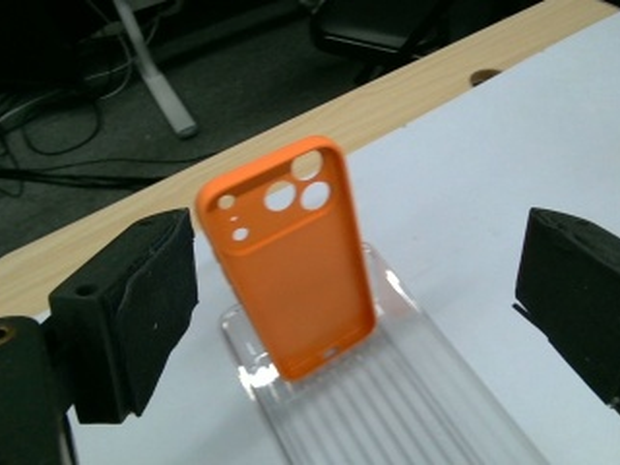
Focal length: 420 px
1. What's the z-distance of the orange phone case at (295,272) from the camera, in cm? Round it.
Around 23 cm.
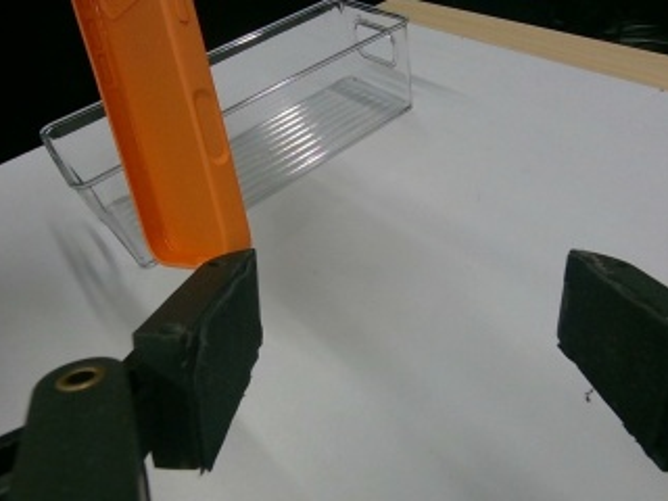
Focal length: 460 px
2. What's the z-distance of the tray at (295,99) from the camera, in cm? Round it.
Around 43 cm.
